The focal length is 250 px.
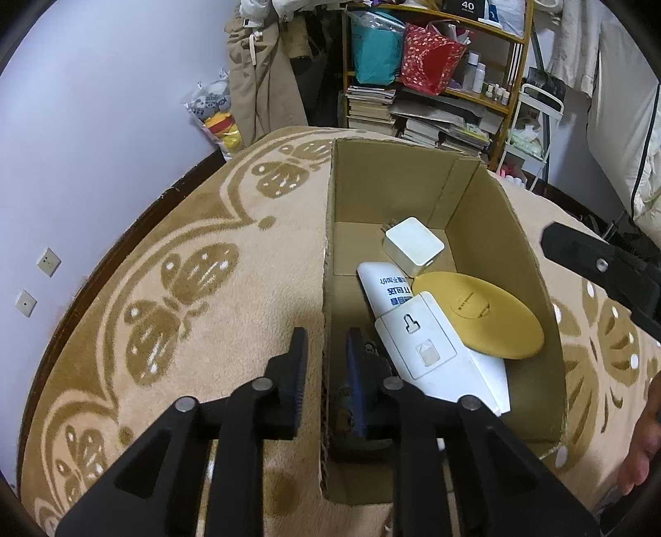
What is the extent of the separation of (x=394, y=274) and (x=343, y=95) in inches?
38.21

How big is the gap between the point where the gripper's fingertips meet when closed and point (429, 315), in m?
0.08

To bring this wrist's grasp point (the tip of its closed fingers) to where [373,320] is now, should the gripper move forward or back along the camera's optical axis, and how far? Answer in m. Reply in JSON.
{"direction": "forward", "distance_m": 0.086}

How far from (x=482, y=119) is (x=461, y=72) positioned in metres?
0.22

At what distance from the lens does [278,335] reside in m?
0.22

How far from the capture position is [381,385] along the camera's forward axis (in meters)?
0.08

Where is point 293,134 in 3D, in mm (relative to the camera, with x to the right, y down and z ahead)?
(-67, -273, 461)

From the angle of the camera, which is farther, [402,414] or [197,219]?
[197,219]

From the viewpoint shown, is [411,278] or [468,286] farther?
[411,278]

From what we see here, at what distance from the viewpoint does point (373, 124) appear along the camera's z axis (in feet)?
3.06

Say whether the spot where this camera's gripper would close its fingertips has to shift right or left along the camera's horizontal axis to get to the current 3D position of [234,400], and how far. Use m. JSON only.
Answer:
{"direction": "left", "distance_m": 0.029}

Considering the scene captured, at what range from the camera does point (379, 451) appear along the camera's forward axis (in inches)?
5.83

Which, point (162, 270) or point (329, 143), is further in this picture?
point (329, 143)

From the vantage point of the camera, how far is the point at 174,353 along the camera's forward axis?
213 millimetres

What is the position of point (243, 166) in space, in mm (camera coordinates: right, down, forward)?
(-144, -178, 398)

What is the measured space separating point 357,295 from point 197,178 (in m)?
1.14

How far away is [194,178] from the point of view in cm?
103.5

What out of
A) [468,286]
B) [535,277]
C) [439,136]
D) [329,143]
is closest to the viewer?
[535,277]

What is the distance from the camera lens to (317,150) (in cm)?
40.8

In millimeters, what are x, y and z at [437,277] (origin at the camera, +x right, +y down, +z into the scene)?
(98, 6, 211)

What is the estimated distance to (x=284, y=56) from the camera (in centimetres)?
70.2

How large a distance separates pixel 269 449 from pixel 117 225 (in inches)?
42.17

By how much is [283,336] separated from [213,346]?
0.228ft

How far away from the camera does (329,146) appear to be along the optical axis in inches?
16.34

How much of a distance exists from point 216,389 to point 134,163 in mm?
1009

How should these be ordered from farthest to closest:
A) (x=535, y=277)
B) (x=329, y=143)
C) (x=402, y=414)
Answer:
(x=329, y=143), (x=535, y=277), (x=402, y=414)

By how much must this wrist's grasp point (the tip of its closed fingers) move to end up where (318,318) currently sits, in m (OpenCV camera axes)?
(-0.008, 0.009, 0.099)
